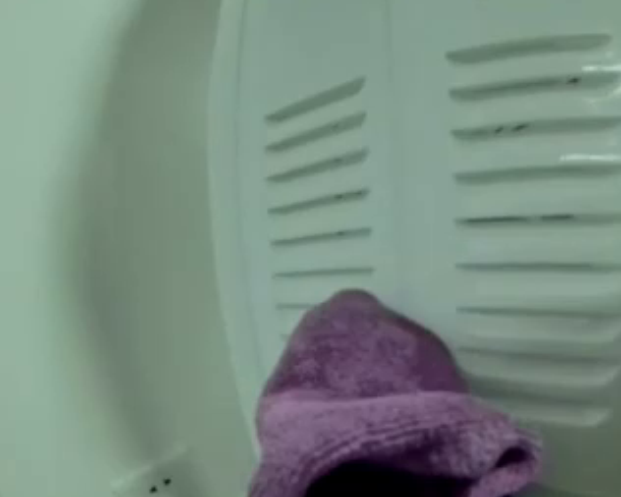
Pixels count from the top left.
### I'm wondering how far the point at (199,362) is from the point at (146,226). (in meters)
0.123

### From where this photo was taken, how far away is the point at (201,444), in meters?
0.242

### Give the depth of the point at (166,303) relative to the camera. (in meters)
0.255

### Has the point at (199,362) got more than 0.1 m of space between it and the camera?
Yes

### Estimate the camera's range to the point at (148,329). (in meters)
0.245

